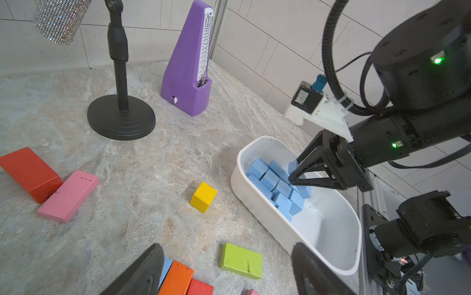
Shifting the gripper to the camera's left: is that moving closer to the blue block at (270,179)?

no

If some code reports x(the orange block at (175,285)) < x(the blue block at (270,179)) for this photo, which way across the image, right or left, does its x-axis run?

right

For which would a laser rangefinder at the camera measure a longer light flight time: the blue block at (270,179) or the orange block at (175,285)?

the blue block

